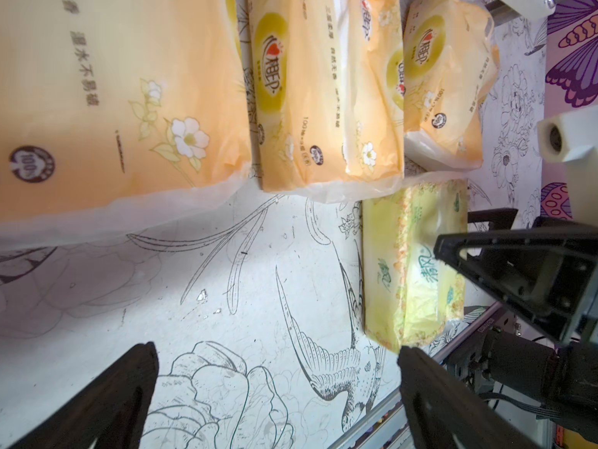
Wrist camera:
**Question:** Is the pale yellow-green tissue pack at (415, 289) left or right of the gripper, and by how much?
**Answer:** 11 centimetres right to line up with the pale yellow-green tissue pack at (415, 289).

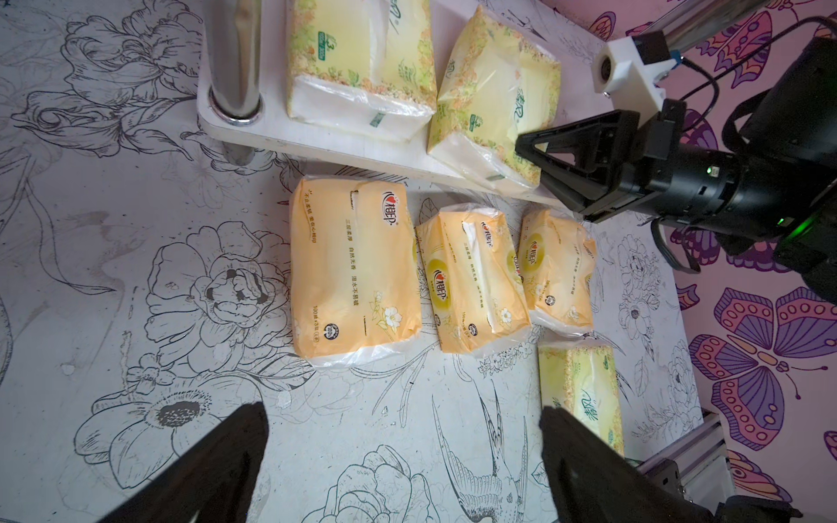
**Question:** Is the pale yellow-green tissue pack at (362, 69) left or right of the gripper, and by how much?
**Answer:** 3 centimetres left to line up with the pale yellow-green tissue pack at (362, 69).

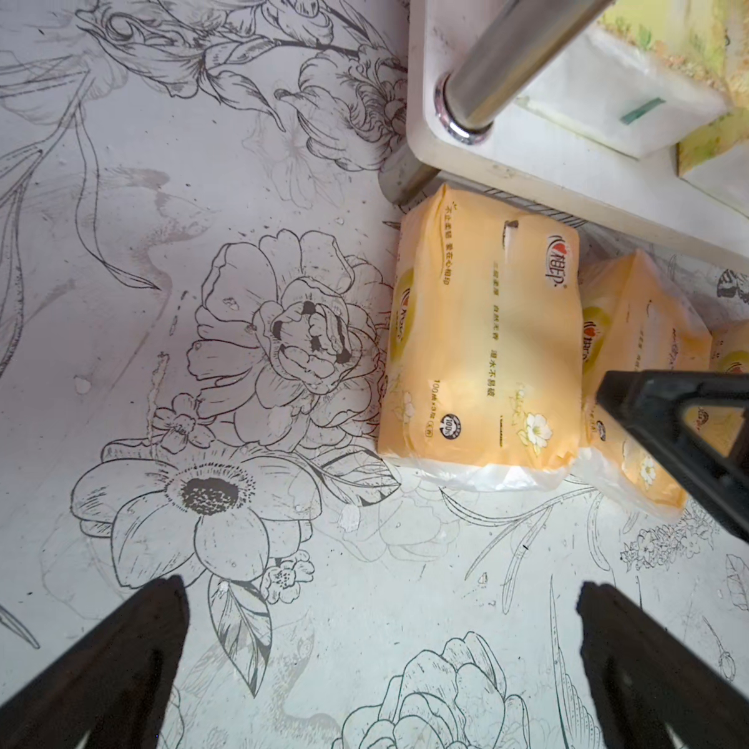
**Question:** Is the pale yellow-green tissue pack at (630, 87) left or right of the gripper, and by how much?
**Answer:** 10 centimetres right to line up with the pale yellow-green tissue pack at (630, 87).

